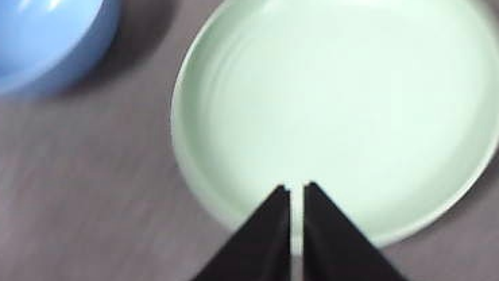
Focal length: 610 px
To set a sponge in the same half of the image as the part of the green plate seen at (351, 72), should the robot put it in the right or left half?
Right
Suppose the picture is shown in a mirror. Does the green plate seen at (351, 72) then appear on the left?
Yes
